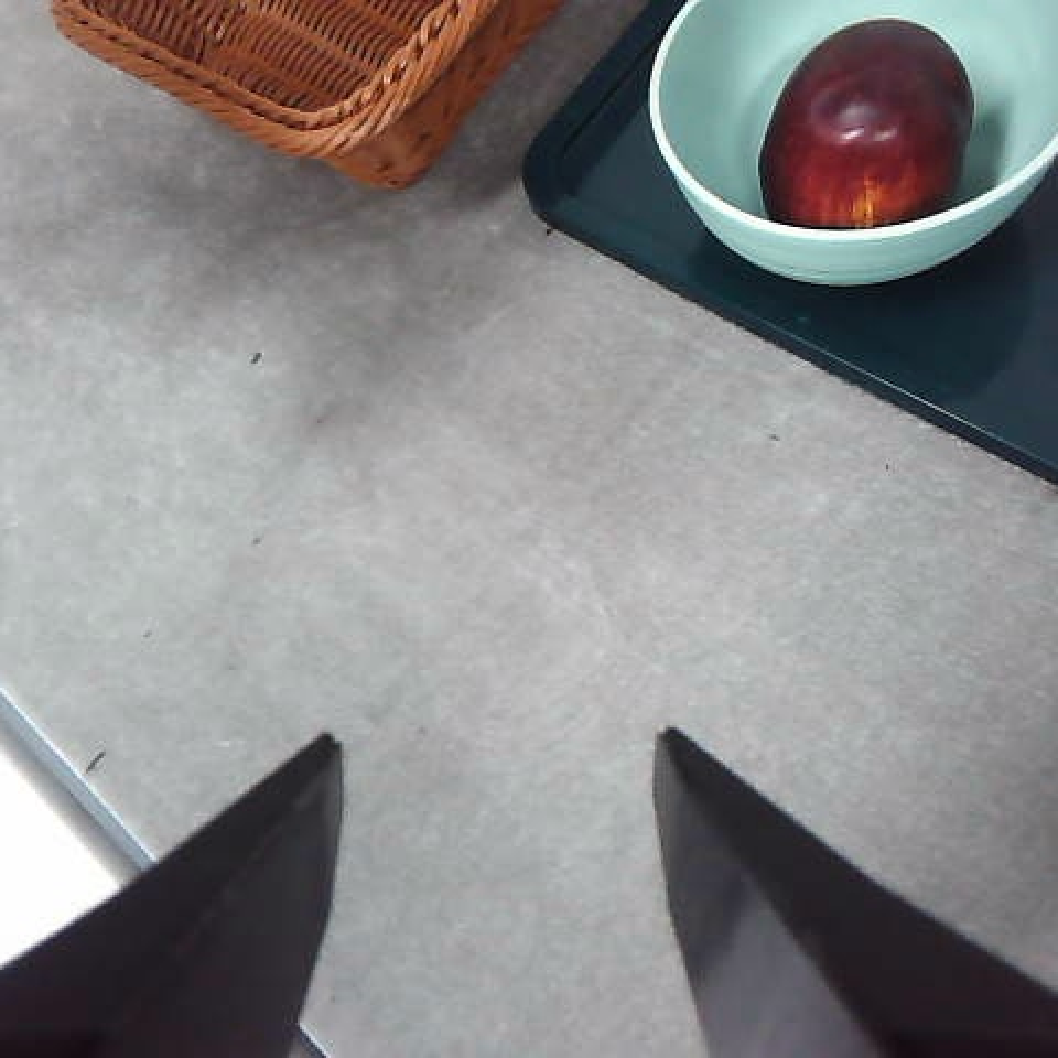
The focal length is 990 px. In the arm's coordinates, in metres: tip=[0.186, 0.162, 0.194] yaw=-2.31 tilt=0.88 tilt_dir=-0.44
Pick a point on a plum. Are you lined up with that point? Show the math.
Plum: pixel (867, 124)
Where the gripper would land if lowered straight down: (698, 903)
Gap right in the image ≈ 0.072 m
Gap up in the image ≈ 0.193 m
Image right, in the arm's axes = (cos(yaw), sin(yaw)) = (cos(-2.31), sin(-2.31)) = (-0.674, -0.739)
Image up, in the arm's axes = (-sin(yaw), cos(yaw)) = (0.739, -0.674)
Move = gap right · image right + gap up · image up = 0.072 · (-0.674, -0.739) + 0.193 · (0.739, -0.674) = (0.094, -0.183) m
New position = tip + move = (0.186, 0.162) + (0.094, -0.183) = (0.280, -0.021) m
Length of the move = √(0.094² + (-0.183)²) = 0.206 m
Lined up (within 0.02 m)? 0.206 ≥ 0.02, so no
